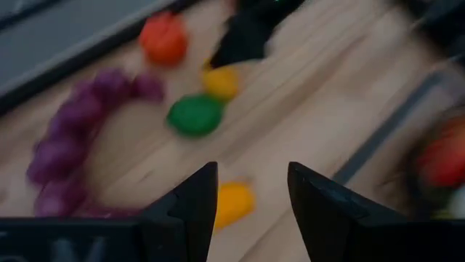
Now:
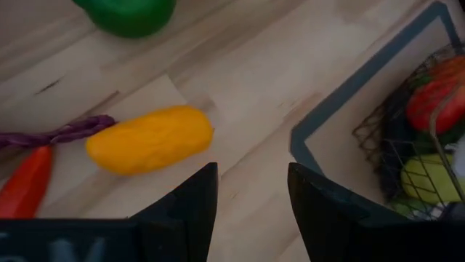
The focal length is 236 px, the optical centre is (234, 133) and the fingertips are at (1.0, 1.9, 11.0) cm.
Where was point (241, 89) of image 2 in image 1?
[275, 163]
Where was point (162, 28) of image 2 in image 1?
[214, 129]
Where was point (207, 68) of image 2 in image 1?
[247, 150]
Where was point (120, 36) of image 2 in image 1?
[190, 136]
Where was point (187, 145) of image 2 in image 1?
[237, 211]
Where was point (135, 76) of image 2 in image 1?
[196, 162]
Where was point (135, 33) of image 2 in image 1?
[199, 136]
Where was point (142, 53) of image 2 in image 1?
[202, 147]
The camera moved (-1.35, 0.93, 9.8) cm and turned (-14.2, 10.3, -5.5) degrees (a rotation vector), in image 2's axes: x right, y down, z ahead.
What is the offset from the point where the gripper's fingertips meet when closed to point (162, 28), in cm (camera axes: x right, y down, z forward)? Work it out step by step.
Same point in image 1: (214, 129)
Lens distortion: small
Corrected for the turn = (214, 129) rotated by (14.2, -10.3, 5.5) degrees = (172, 64)
Disparity in y = 64 − 28 = 36 px
Pixels from centre = 64 − 133 = -69 px
Depth = (focal length × move down − pixels from centre × move ahead) / disparity = (236 × 0.93 − (-69) × 9.8) / 36 = (219.48 − (-676.2)) / 36 = 895.68 / 36 = 24.9 cm
Right of the camera = (x − centre x) × depth / focal length = (162 − 234) × 24.9 / 236 = -7.6 cm
Down from the camera = (y − centre y) × depth / focal length = (28 − 133) × 24.9 / 236 = -11.1 cm
Offset = (right, down, depth) − fingertips = (-7.6, -11.1, 24.9) − (1.0, 1.9, 11.0) = (-8.6, -13.0, 13.9) cm
Would the fingertips close on that exact spot? no
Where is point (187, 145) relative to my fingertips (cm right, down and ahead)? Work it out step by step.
Same point in image 1: (237, 211)
Lens distortion: small
Corrected for the turn = (237, 211) rotated by (14.2, -10.3, 5.5) degrees = (190, 148)
Disparity in x = 190 − 187 = 3 px, too small to triangulate
Estimated depth ≈ 23.1 cm
Right of the camera = (x − centre x) × depth / focal length = (187 − 234) × 23.1 / 236 = -4.6 cm
Down from the camera = (y − centre y) × depth / focal length = (145 − 133) × 23.1 / 236 = 1.2 cm
Offset = (right, down, depth) − fingertips = (-4.6, 1.2, 23.1) − (1.0, 1.9, 11.0) = (-5.6, -0.7, 12.1) cm
Would the fingertips close on that exact spot? no
